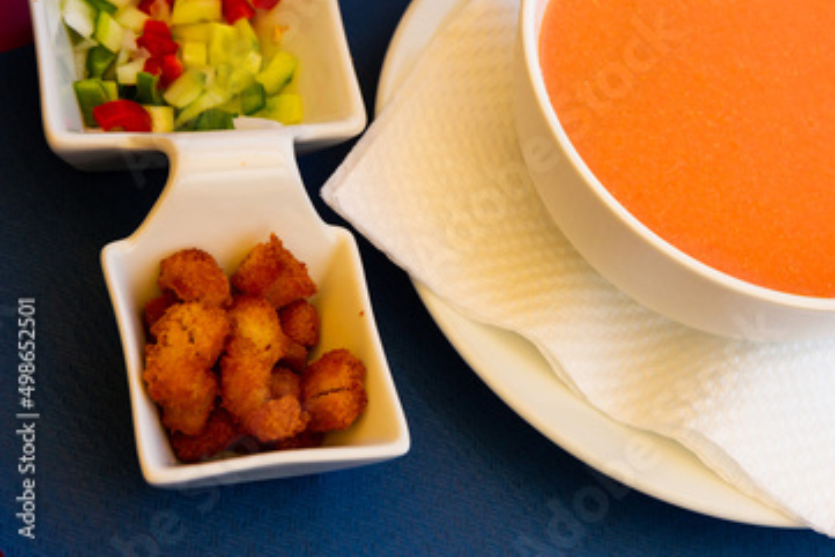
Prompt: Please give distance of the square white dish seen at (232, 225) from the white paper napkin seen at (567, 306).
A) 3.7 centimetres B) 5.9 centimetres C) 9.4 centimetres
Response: C)

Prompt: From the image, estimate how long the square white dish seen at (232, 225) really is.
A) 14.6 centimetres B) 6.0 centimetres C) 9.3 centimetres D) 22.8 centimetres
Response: C)

